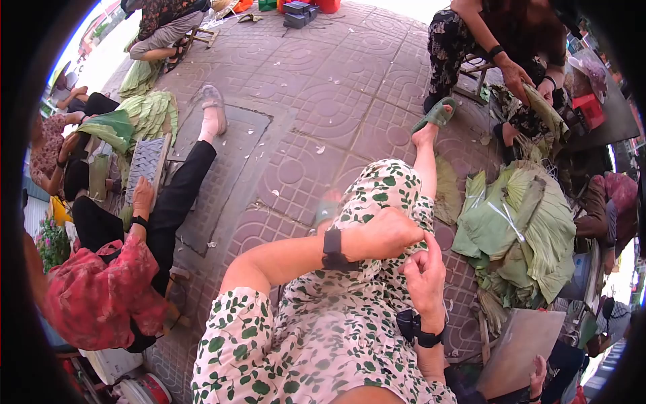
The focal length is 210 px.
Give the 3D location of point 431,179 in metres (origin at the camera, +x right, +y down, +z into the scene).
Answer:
(0.305, -0.104, 0.627)

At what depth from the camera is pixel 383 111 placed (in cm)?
81.8

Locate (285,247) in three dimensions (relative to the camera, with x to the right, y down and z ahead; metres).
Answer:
(-0.079, 0.054, 0.304)

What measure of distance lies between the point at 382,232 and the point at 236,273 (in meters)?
0.227

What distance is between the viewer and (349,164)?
0.750 metres

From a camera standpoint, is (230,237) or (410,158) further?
(410,158)

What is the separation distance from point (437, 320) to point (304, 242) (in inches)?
9.92

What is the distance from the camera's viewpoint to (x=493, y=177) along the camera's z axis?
837 millimetres

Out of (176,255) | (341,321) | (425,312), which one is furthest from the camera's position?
(176,255)

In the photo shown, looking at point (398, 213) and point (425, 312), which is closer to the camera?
point (425, 312)

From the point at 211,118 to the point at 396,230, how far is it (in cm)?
80.3

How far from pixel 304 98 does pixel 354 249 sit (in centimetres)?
75.9

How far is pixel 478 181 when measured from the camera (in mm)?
730

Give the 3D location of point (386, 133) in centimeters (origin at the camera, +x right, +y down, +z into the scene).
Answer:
(19.6, -31.7, 78.8)

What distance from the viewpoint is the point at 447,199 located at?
0.755m

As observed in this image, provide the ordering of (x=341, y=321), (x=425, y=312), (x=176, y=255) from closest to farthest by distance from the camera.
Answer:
(x=425, y=312) < (x=341, y=321) < (x=176, y=255)

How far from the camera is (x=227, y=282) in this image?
25.2 centimetres

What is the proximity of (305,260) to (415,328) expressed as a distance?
9.31 inches

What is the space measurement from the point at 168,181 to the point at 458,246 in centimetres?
131.8

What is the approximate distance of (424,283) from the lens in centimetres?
28.7

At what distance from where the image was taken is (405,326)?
337 mm

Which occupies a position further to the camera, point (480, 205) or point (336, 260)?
point (480, 205)

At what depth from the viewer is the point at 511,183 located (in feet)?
2.077
